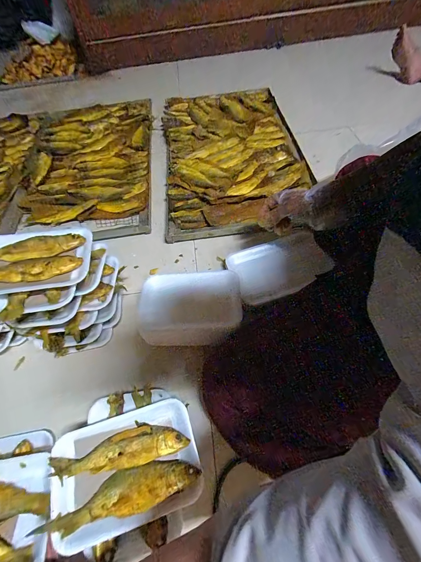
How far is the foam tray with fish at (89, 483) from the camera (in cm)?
36.6
